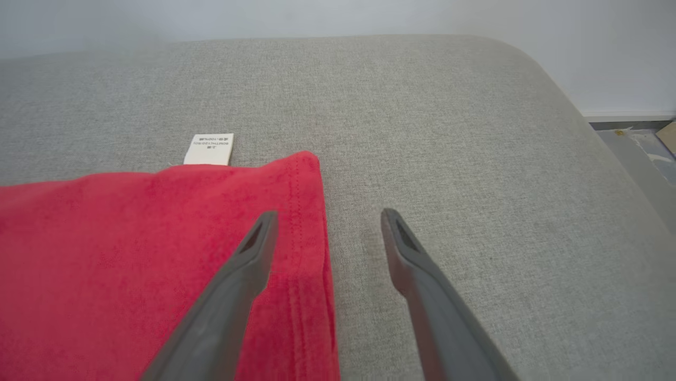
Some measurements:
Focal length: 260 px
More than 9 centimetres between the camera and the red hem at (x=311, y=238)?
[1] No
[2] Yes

[2]

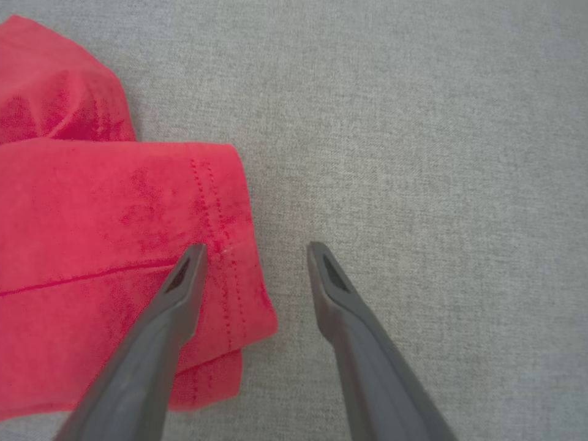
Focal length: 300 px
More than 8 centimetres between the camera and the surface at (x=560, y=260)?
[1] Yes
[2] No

[1]

